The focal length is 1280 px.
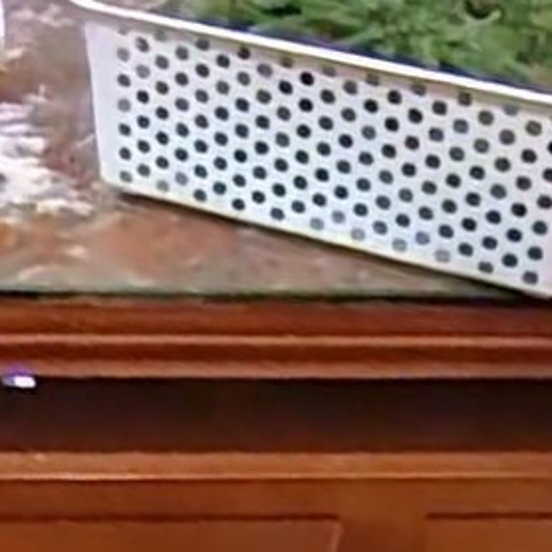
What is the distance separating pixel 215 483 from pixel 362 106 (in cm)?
25.5

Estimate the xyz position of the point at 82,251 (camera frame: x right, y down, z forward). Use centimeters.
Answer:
(-10.3, -1.3, 67.3)

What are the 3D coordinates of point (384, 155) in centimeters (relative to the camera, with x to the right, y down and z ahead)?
(5.4, -6.1, 65.2)

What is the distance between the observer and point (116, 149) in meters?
0.719

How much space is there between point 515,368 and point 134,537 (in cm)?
25.4

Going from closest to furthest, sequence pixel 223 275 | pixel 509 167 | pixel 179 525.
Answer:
pixel 509 167, pixel 223 275, pixel 179 525

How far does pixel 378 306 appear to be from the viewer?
0.666m

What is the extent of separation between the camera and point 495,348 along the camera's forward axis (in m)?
0.697

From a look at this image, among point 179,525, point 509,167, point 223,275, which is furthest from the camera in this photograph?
point 179,525

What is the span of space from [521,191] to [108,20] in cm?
23.0

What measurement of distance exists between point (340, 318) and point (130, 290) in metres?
0.110

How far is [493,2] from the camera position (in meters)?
0.713

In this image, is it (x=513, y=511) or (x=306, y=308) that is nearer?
(x=306, y=308)

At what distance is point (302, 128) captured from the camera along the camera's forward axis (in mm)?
662

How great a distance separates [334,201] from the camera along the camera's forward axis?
67.9 cm

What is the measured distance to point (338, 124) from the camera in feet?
2.139

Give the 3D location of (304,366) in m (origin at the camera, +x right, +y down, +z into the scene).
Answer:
(0.015, 0.049, 0.695)

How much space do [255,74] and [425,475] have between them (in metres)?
0.271

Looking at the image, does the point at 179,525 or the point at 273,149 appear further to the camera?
the point at 179,525

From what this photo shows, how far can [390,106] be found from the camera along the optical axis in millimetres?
635

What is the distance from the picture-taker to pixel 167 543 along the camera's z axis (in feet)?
2.569

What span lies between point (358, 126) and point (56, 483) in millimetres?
283

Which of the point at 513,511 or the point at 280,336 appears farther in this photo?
the point at 513,511
